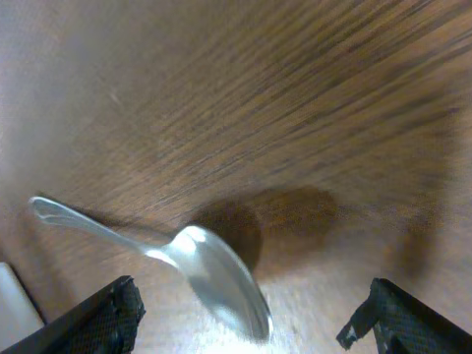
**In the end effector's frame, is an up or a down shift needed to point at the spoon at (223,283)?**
down

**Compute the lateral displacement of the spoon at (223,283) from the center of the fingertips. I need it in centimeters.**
left: 1.2 cm

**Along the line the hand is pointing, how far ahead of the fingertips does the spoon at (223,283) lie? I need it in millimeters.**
31 mm

